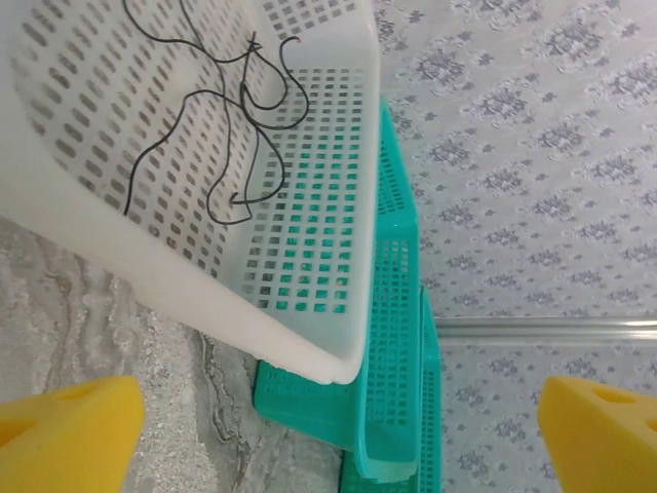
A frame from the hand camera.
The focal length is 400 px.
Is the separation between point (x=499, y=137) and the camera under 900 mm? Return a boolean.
true
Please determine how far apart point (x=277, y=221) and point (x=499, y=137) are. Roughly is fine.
319 mm
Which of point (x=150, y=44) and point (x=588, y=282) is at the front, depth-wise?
point (x=150, y=44)
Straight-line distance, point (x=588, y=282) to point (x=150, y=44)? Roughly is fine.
716 mm
